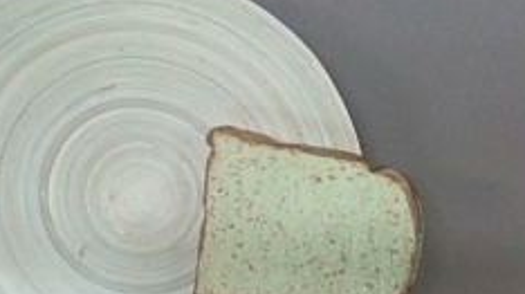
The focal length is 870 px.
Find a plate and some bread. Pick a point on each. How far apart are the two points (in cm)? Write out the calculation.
Plate: pixel (50, 160), depth ≈ 57.3 cm
Bread: pixel (308, 227), depth ≈ 54.1 cm
Gap in the image plane ≈ 17.7 cm
Depth gap = 57.3 − 54.1 = 3.2 cm
Total distance = √(gap in the image plane² + depth gap²) = √(17.7² + 3.2²) = 18.0 cm
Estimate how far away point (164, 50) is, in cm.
55.4
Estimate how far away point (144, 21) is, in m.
0.55
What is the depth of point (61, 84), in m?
0.56
